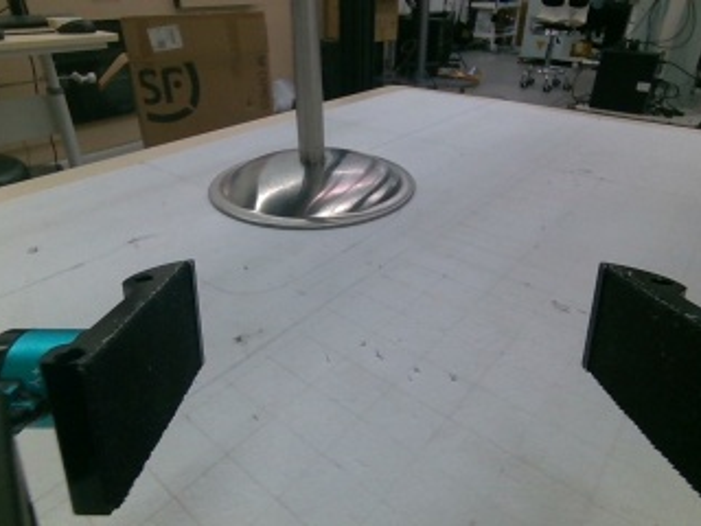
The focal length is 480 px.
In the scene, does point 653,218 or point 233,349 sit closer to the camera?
point 233,349

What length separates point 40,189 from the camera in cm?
35.0

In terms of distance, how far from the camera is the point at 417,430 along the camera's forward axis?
164 millimetres

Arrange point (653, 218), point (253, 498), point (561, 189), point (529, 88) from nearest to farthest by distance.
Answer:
point (253, 498) → point (653, 218) → point (561, 189) → point (529, 88)

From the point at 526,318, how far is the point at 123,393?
0.18 metres

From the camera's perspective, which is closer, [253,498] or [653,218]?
[253,498]

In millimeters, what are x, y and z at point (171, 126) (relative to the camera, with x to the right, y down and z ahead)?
(-684, -524, 1811)

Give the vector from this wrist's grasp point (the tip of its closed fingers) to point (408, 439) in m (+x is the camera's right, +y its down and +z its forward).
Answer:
(0.011, 0.052, 0.047)

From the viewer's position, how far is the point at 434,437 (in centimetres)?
16.1

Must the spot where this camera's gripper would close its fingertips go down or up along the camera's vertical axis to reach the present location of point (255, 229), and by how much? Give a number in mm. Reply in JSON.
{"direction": "up", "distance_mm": 28}

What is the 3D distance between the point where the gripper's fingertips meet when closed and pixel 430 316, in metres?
0.11

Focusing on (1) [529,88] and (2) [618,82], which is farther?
(1) [529,88]

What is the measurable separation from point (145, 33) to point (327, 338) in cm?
180.1

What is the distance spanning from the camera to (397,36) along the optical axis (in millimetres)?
3582

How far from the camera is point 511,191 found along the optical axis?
34.3 centimetres

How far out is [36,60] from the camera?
1731 millimetres

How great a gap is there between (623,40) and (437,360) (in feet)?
11.50

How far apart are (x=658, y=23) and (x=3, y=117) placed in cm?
335.3

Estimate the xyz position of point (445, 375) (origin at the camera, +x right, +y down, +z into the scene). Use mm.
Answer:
(37, 44, 186)

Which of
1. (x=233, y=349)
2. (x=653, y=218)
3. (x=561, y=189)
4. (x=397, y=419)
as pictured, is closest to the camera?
(x=397, y=419)

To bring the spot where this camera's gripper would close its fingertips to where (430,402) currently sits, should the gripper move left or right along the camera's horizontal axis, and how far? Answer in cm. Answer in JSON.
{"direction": "right", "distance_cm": 2.1}

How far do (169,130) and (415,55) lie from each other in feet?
7.92

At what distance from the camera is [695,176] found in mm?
371

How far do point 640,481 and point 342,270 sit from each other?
6.10 inches

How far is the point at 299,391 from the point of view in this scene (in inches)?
7.07

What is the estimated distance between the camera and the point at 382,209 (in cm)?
31.1

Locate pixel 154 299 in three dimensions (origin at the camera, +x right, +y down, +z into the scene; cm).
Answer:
(-3.5, 0.7, 8.5)
